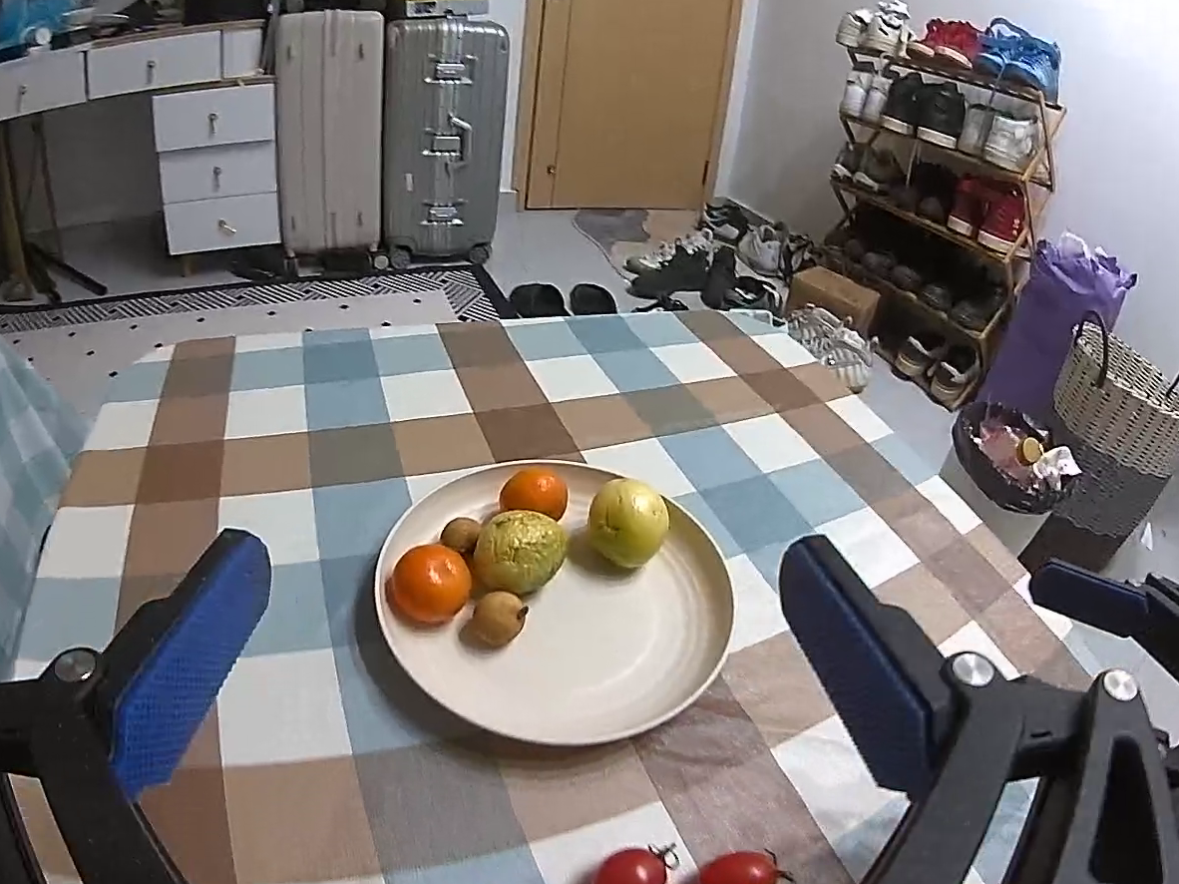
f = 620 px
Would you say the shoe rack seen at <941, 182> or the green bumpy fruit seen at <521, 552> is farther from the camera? shoe rack
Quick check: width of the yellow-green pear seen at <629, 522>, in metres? 0.049
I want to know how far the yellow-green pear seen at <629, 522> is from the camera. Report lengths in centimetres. 33.4
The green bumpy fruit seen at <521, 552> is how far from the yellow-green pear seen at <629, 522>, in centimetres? 6.6
